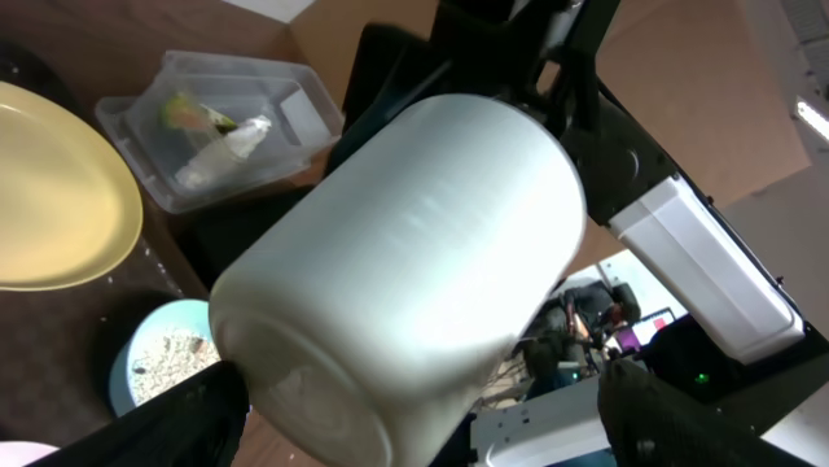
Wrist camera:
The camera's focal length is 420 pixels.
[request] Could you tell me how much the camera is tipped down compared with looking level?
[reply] 22°
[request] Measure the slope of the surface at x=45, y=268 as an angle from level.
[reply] 3°
